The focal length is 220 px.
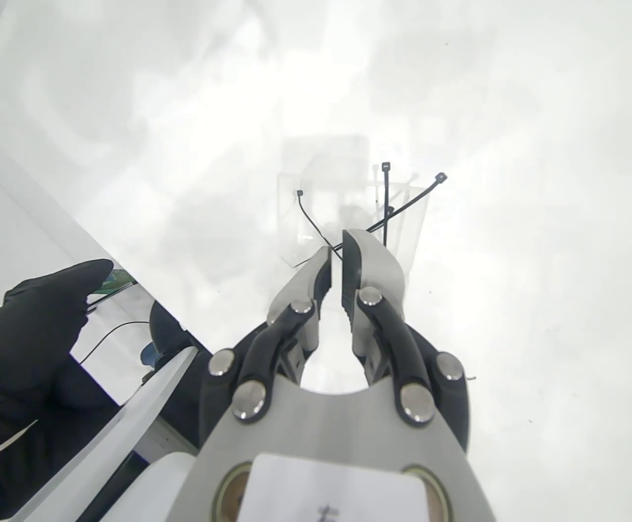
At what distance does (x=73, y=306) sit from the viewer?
0.62m

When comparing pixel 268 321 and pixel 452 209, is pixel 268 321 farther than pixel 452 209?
No

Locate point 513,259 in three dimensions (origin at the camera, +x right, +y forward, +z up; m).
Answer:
(0.139, 0.172, -0.012)

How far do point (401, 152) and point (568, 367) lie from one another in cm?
23.7

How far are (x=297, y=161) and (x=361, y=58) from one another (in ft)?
0.26

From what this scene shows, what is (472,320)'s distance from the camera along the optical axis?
0.19m

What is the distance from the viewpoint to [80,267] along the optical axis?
0.73 metres

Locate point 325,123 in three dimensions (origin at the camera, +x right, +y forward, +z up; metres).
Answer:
(-0.007, 0.159, 0.088)

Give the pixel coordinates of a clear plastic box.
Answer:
[290, 221]

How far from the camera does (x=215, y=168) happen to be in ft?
0.59

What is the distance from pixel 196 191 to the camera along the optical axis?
188mm

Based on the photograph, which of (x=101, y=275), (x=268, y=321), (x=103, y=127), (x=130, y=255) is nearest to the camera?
(x=268, y=321)

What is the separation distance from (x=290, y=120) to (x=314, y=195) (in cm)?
5.7

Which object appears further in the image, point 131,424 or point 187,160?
point 131,424

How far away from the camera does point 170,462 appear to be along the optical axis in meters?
0.23

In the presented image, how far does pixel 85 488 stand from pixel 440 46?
0.47m

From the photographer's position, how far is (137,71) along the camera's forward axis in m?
0.17

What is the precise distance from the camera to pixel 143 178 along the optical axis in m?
0.19
